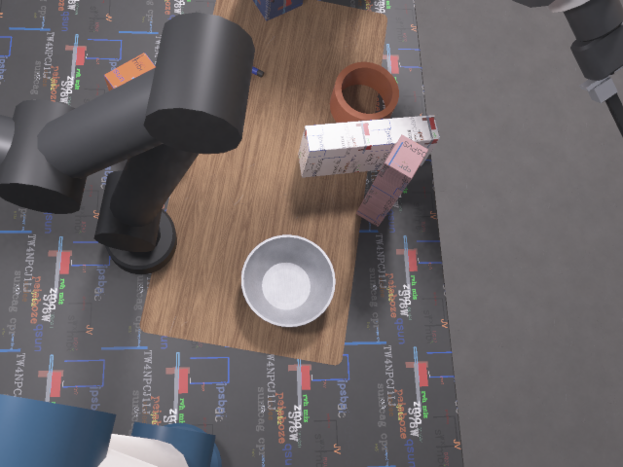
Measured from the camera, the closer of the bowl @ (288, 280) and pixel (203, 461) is pixel (203, 461).
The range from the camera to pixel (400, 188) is 80.7 cm.
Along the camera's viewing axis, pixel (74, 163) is 53.0 cm out.
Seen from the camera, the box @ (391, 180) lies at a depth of 80.2 cm.
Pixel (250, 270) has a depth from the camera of 87.8 cm.
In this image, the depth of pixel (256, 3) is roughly 102.6 cm.
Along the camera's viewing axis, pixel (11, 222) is 87.9 cm out.
